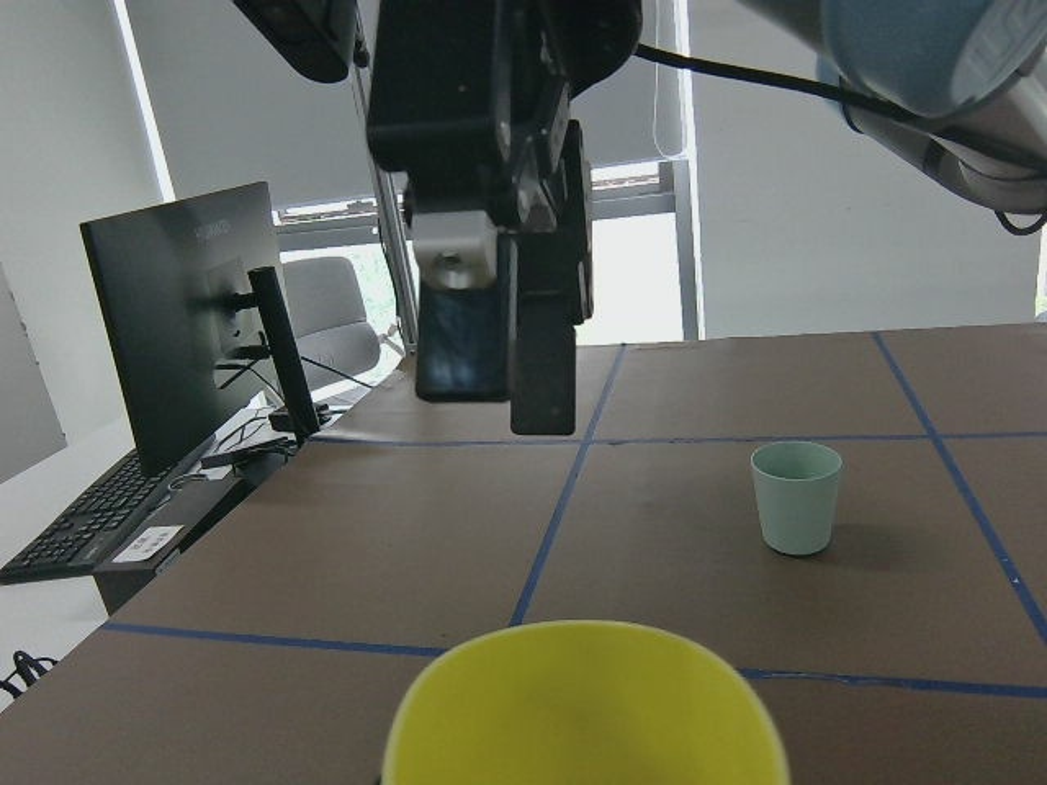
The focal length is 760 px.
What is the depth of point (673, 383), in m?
1.110
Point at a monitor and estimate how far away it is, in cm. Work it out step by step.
Pixel: (172, 262)
Endpoints: (173, 203), (224, 421)
Size in pixels = √((224 - 173)² + (421 - 203)²) = 224 px
Real size ≈ 30.1 cm
Depth = focal length × real size / size in pixels = 760 × 30.1 / 224 = 102.1 cm
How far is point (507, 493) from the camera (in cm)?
86.1
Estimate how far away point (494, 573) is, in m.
0.719
